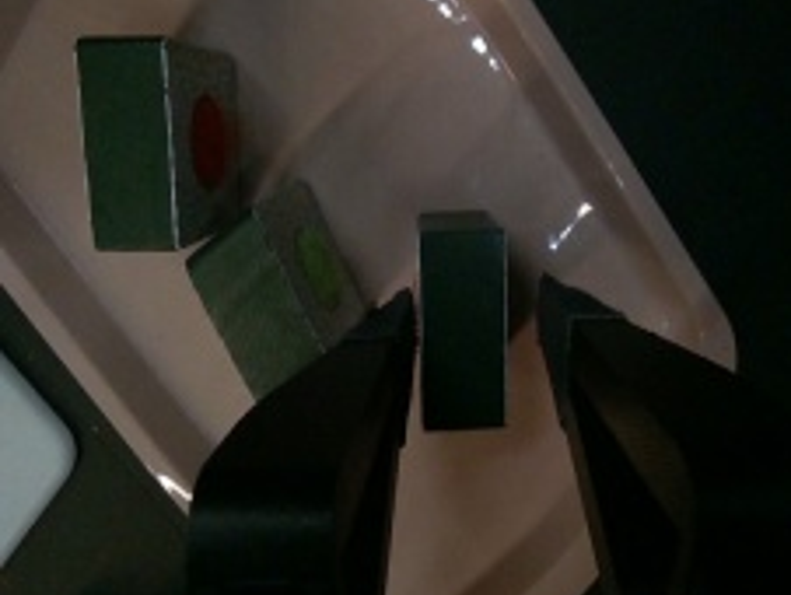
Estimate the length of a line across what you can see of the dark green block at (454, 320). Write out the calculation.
True size: about 2.0 cm
Opposite edges: (421, 320), (505, 320)
Size in pixels = 505 - 421 = 84 px
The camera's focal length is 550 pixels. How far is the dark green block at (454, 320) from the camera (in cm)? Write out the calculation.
Distance = focal length * true size / size in pixels = 550 * 2.0 / 84 = 13.1 cm
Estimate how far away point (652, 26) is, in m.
0.160
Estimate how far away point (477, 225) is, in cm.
13.0
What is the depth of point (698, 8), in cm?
15.9
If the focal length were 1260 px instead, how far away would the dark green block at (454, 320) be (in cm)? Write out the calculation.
Distance = focal length * true size / size in pixels = 1260 * 2.0 / 84 = 30.0 cm
